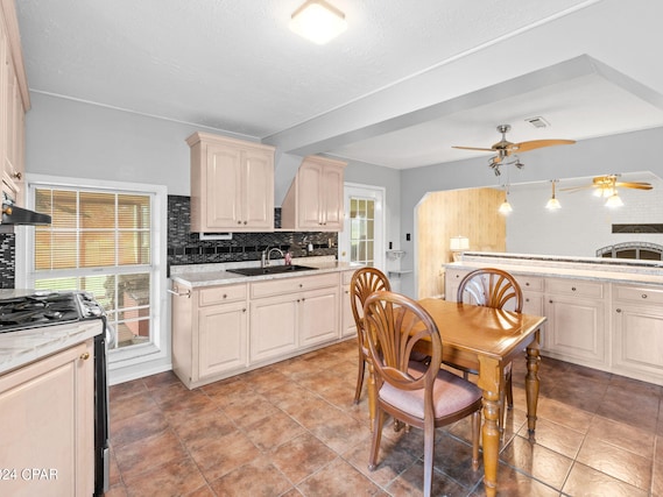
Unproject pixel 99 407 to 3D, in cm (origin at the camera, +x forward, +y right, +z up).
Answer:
(168, -110, -76)

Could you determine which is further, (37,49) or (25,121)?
(25,121)

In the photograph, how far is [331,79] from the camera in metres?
2.33

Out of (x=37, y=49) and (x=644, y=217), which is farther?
(x=644, y=217)

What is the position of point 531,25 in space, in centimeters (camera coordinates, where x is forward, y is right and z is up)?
(166, 100, 112)

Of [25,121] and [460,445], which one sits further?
[25,121]

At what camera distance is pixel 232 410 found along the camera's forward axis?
252 cm

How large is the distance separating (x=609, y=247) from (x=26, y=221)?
29.3ft

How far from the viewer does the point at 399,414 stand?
1706mm

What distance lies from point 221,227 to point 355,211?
2213 millimetres

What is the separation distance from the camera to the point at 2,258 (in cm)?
252

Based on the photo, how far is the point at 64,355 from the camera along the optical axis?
1422mm

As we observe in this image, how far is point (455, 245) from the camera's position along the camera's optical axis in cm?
629

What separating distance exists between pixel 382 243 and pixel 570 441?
137 inches

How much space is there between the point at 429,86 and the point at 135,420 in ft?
9.77

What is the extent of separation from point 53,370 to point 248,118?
96.6 inches

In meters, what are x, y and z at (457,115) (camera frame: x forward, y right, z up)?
(2.94, 1.11, 1.17)

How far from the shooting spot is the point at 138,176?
3.07m

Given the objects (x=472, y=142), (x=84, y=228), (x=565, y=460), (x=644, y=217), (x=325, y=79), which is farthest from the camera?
(x=644, y=217)

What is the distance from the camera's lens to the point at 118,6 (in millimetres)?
1645

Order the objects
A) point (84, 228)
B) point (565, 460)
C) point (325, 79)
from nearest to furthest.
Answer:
1. point (565, 460)
2. point (325, 79)
3. point (84, 228)

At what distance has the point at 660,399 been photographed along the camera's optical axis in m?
2.51

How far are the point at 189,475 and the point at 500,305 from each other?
2.27 metres
